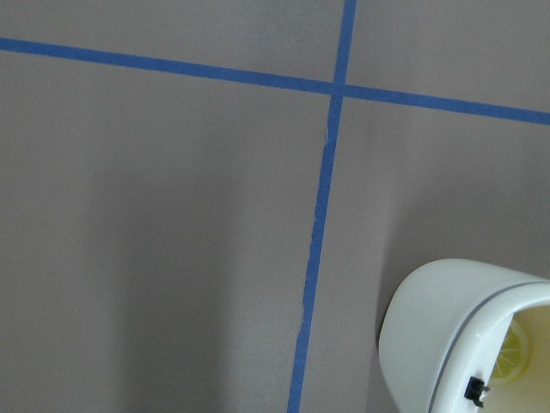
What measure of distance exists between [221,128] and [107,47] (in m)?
0.114

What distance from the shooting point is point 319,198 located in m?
0.331

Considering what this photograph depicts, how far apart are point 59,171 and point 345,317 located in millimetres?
266

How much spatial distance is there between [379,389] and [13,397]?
30.8cm

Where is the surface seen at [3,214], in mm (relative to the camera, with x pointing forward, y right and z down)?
(328, -225, 8)

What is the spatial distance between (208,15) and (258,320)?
256 millimetres

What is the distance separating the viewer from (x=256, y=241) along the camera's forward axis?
0.331m

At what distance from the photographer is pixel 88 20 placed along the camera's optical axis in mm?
325

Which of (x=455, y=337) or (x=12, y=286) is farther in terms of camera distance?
(x=12, y=286)

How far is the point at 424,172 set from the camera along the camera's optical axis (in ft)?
1.088

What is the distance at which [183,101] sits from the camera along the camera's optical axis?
328 millimetres

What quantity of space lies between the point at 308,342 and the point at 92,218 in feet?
0.681

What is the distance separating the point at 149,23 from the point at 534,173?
0.344 m

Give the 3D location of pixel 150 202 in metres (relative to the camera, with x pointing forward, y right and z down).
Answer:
(0.329, -0.104, -0.002)

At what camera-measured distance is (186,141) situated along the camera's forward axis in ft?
1.077

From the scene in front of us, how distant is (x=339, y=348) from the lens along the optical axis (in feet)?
1.096

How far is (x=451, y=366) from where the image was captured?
205 mm

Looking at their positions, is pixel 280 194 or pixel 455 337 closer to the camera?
pixel 455 337

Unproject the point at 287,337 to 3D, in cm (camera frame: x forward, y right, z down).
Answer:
(33.3, 1.0, 11.1)

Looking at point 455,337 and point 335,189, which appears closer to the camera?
point 455,337

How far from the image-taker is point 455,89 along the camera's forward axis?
1.083ft
